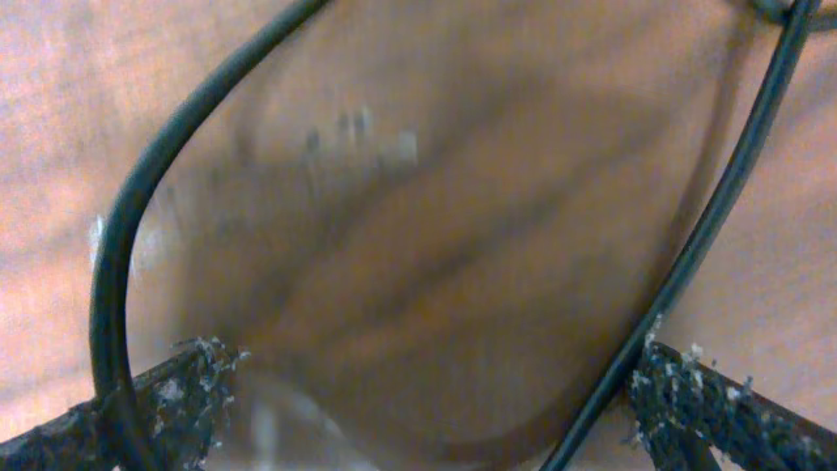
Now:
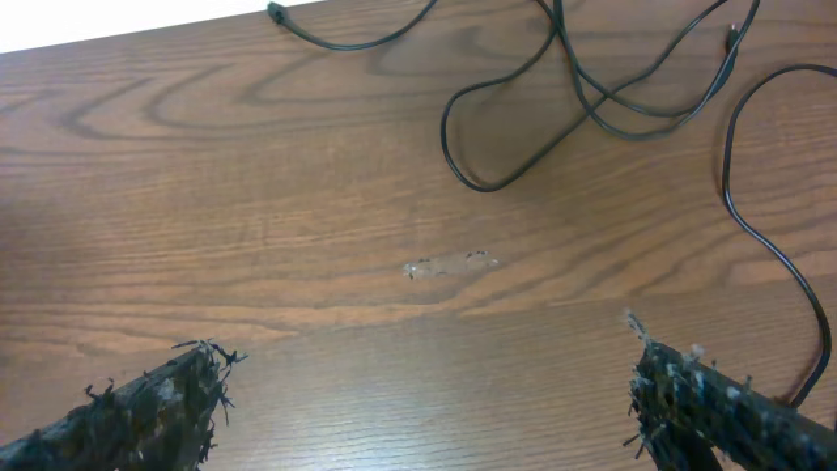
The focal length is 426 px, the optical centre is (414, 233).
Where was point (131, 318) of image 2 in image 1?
out of view
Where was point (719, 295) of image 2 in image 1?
out of view
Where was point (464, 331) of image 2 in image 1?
[344, 411]
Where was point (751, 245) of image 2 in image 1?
out of view
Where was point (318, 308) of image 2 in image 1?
out of view
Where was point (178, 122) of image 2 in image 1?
out of view
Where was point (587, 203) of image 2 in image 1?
out of view
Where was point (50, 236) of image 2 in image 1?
out of view
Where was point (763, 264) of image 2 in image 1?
out of view
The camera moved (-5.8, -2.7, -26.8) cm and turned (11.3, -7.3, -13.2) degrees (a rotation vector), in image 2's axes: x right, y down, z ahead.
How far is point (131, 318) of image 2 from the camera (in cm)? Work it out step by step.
Same point in image 1: out of view, so can't triangulate
Estimated depth ≈ 38.9 cm
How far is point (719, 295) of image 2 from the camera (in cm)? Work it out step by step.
Same point in image 1: out of view, so can't triangulate
Estimated depth ≈ 34.6 cm
